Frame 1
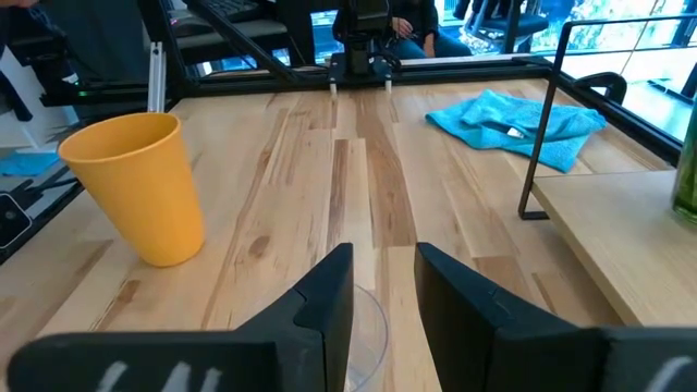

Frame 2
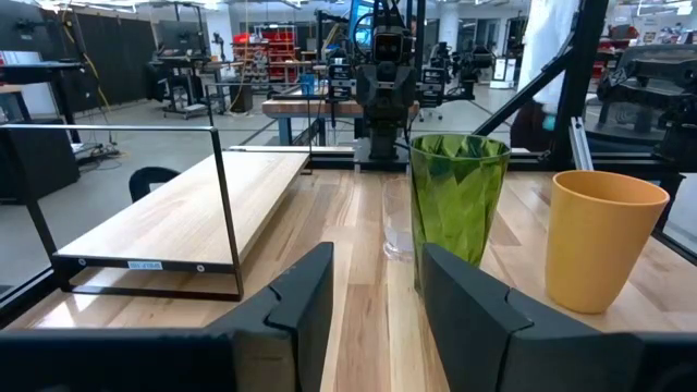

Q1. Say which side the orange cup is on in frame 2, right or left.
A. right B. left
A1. A

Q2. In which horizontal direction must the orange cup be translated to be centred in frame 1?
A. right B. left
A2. A

